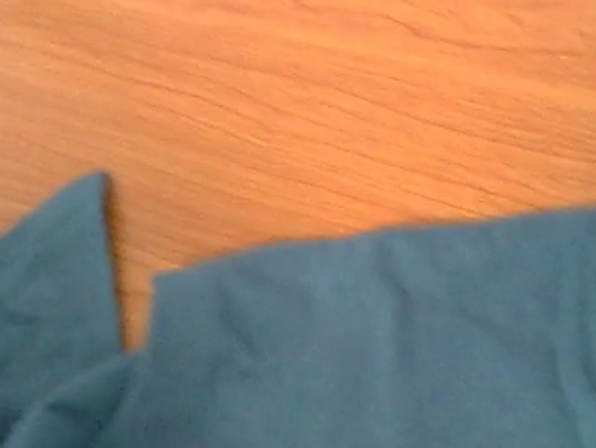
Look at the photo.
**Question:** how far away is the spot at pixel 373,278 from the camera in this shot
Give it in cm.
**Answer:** 23.3 cm, roughly.

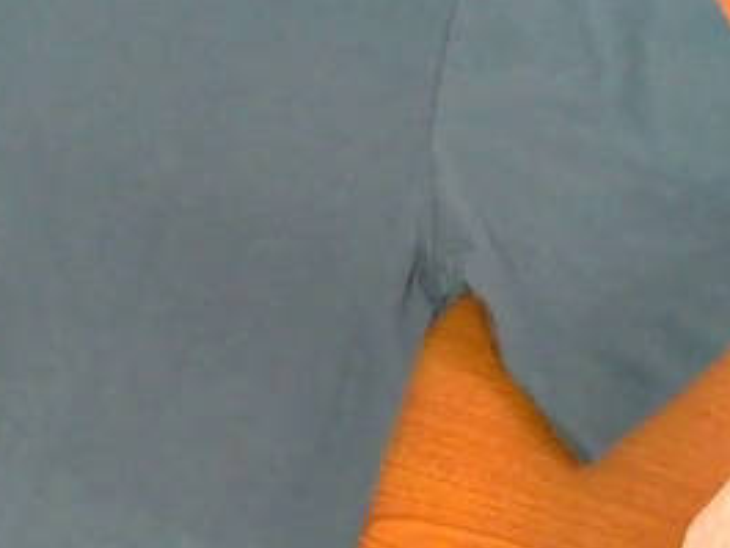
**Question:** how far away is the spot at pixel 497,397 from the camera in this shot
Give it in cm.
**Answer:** 36.1 cm, roughly.

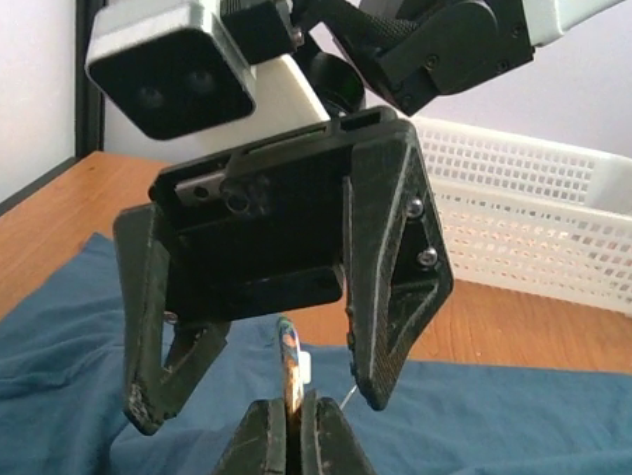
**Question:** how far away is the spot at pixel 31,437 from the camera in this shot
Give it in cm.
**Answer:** 27.2 cm, roughly.

